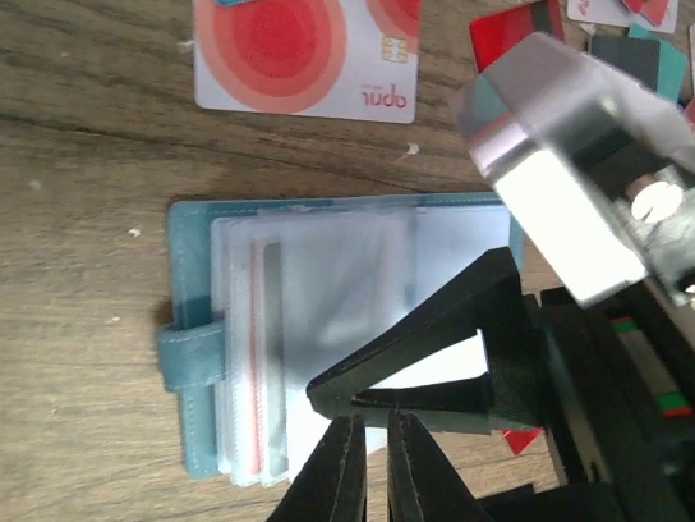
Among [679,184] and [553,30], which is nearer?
[679,184]

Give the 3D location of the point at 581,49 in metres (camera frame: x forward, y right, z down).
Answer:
(0.237, 0.115, -0.104)

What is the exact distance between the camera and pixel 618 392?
0.335 feet

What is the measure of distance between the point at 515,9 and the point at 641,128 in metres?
0.17

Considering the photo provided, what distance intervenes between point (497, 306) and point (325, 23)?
0.12 m

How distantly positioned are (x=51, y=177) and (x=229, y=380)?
0.08m

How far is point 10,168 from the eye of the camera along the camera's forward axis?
14.9 cm

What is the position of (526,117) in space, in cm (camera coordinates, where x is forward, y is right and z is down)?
(7.5, 2.8, -2.2)

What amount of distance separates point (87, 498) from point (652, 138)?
200mm

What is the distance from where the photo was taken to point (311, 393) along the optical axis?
164 millimetres

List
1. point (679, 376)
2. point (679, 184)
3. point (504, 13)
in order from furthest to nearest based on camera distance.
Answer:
point (504, 13)
point (679, 376)
point (679, 184)

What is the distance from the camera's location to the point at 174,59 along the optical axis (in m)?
0.16

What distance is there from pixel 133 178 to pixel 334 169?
7.1cm

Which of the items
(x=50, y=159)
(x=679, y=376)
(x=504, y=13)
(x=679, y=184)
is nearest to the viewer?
(x=679, y=184)

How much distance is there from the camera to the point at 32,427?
166 mm

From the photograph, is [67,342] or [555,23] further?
[555,23]

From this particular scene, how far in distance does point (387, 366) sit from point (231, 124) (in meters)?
0.10

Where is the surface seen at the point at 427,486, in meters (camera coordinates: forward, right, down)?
(0.065, 0.010, 0.029)

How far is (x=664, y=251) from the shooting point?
75 millimetres

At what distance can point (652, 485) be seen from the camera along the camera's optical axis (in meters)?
0.08

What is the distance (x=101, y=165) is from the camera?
0.16 metres

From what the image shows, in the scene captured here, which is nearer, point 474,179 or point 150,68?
point 150,68

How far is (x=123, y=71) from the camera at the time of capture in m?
0.16
